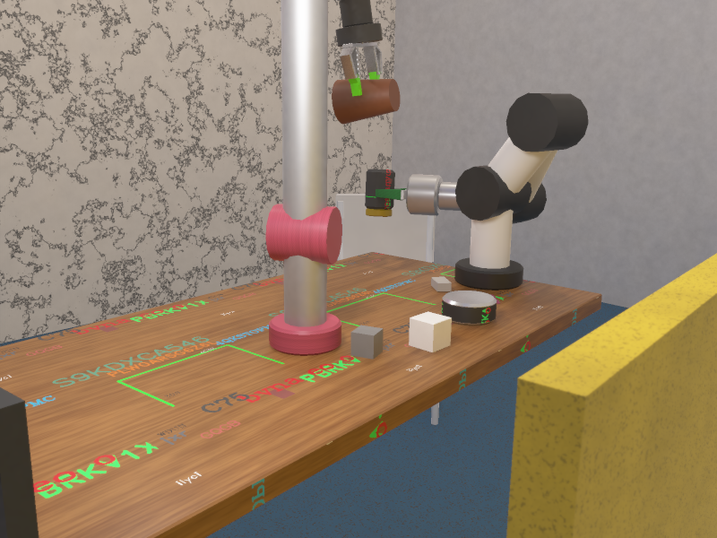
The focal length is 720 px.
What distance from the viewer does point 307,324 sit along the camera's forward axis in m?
0.974

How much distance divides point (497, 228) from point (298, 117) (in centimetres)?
52.5

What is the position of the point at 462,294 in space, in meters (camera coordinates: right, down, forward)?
(0.165, 0.041, 1.144)

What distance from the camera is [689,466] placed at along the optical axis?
311mm

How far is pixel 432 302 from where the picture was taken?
4.010 ft

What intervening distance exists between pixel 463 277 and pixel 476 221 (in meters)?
0.104

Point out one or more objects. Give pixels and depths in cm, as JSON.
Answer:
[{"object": "can", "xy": [469, 308], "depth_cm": 109.2}, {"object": "block", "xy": [441, 284], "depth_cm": 128.4}, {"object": "cube", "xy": [367, 342], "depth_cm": 95.5}]

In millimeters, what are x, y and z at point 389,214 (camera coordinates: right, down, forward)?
(65, -114, 1507)

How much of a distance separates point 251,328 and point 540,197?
0.671m

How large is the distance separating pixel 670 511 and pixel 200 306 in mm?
969

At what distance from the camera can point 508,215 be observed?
1.305 m

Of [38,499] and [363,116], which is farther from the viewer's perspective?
[363,116]

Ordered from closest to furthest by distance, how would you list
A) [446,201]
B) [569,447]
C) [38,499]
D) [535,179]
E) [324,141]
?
[569,447], [38,499], [324,141], [535,179], [446,201]

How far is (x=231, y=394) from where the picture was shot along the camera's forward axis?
0.840m

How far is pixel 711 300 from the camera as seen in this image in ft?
0.958

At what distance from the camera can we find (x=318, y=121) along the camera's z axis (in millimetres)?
918

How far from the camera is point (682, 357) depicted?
269 mm
